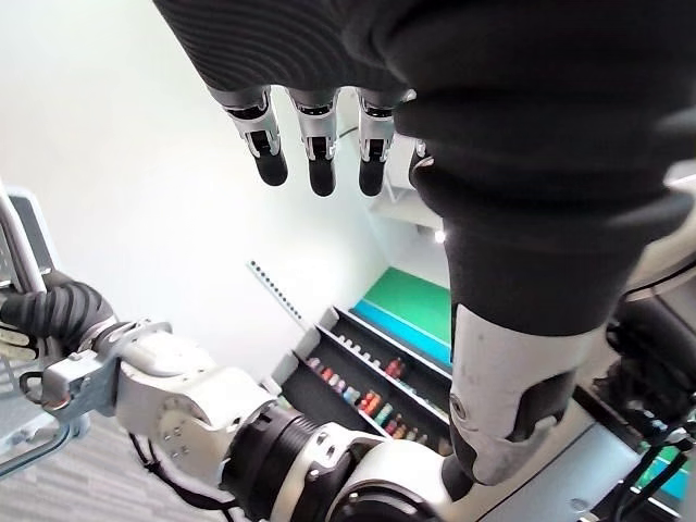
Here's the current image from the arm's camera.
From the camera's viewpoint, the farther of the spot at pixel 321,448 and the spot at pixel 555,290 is the spot at pixel 321,448.
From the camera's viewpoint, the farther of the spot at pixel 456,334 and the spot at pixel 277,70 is the spot at pixel 456,334.
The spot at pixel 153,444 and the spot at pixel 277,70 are 25.8 cm apart.
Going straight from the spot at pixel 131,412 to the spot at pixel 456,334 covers 24.2 cm.
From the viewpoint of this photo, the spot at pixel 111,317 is 25.4 cm away.
